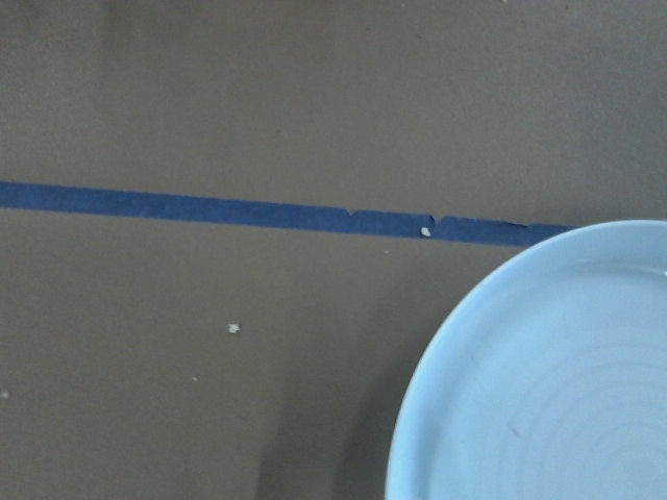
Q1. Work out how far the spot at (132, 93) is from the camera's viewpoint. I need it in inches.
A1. The depth is 7.2 in.

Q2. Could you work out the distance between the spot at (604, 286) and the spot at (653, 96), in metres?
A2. Close to 0.089 m.

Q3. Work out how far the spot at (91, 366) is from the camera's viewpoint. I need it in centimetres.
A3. It's roughly 16.2 cm from the lens.

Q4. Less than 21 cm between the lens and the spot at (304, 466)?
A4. Yes

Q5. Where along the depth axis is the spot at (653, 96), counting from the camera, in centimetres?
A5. That's 20.0 cm.

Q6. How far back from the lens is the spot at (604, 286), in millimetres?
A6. Its depth is about 173 mm.

